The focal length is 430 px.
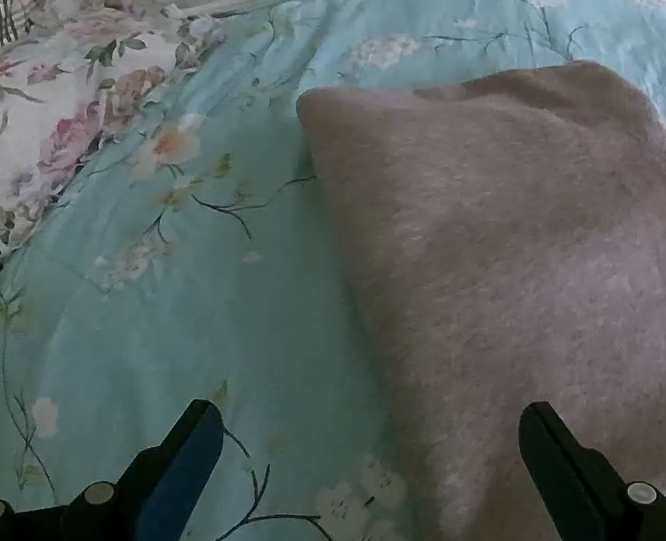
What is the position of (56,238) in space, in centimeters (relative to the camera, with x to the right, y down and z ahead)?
(-26.7, -3.3, 34.5)

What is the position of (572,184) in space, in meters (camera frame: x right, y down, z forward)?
(0.127, -0.048, 0.198)

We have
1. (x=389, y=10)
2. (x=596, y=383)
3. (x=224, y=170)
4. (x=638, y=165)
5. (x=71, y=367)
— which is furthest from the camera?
(x=389, y=10)

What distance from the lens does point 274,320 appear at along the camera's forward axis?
23.8 centimetres

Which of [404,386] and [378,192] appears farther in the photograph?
[378,192]

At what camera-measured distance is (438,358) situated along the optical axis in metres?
0.166

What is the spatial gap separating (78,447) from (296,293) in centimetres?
16.9

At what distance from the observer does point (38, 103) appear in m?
0.366

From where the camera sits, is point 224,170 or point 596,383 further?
point 224,170

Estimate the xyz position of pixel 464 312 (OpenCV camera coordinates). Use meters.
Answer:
(0.055, 0.018, 0.173)

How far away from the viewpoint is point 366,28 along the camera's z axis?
1.376ft

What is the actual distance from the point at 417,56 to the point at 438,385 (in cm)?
33.7

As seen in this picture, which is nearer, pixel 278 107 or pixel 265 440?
pixel 265 440

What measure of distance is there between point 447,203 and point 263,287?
120mm

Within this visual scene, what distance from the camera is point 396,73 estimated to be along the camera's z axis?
0.368 m

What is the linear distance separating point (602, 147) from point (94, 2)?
68.9 cm

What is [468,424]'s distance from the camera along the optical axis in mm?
152

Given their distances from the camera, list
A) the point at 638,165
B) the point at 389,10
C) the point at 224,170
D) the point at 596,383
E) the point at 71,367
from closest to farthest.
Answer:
the point at 596,383 → the point at 638,165 → the point at 71,367 → the point at 224,170 → the point at 389,10

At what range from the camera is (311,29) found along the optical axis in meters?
0.443

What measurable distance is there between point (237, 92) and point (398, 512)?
40.4 cm

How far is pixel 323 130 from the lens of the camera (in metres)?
0.268

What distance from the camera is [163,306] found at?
263 mm

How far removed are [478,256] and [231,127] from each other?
281mm
